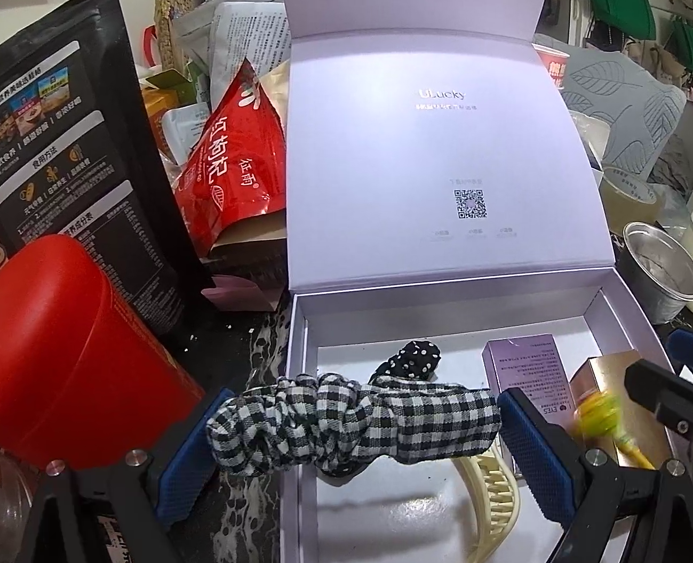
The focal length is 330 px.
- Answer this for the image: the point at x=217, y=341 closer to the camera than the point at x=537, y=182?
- no
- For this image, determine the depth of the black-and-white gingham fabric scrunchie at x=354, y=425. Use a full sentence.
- In camera coordinates, the black-and-white gingham fabric scrunchie at x=354, y=425 has a depth of 0.08 m.
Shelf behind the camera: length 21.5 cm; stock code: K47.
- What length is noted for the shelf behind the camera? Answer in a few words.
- 21.5 cm
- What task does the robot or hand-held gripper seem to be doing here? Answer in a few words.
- Moving a checked scrunchie at an open box
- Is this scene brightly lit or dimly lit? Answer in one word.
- Brightly
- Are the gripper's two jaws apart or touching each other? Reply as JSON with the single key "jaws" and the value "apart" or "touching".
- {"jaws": "apart"}
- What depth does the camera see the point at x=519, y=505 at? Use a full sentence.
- The point at x=519, y=505 is at a depth of 0.12 m.
